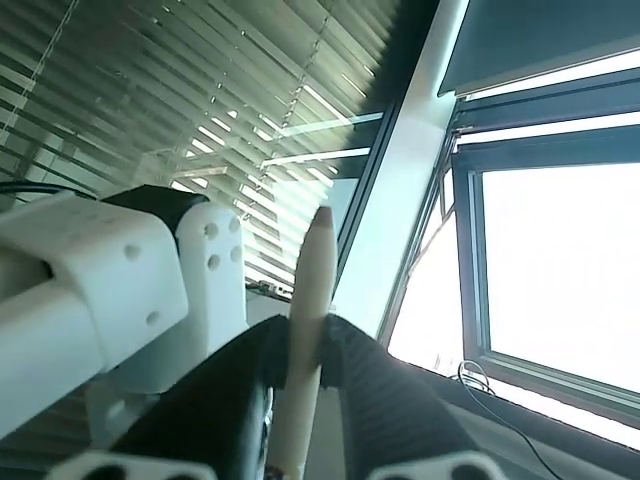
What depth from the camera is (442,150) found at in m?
1.03

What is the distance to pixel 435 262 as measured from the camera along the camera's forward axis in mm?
1061

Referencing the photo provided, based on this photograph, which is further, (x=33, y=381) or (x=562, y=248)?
(x=562, y=248)

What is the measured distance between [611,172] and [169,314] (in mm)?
865

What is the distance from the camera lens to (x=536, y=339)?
97.0cm

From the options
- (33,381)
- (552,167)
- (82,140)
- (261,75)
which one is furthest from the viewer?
(552,167)

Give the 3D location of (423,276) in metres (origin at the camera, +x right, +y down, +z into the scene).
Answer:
(0.210, 0.083, 1.035)

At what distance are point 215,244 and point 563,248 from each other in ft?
2.96

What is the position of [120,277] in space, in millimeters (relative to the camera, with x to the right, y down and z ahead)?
(-58, 10, 125)

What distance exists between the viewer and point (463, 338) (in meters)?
1.11

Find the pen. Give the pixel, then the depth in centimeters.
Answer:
(311, 290), 12.6 centimeters

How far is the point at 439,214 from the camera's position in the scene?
3.446 feet

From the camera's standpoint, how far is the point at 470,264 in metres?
1.07

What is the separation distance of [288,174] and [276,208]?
0.216 feet

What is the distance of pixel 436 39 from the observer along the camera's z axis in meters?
0.97

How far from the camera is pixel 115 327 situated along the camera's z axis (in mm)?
127

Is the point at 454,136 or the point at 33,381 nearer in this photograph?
the point at 33,381

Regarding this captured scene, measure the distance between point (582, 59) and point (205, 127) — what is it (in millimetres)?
581
